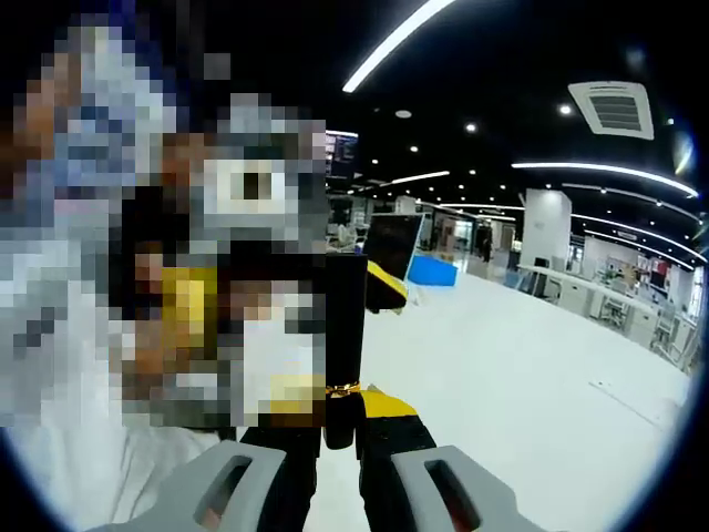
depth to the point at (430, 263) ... 0.93 meters
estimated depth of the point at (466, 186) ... 4.83 meters
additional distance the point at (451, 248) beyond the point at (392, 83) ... 2.97 meters
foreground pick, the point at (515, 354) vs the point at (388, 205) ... The point at (515, 354)
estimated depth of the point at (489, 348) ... 0.41 meters
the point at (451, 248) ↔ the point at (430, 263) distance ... 4.64 meters
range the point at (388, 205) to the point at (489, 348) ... 5.09 meters
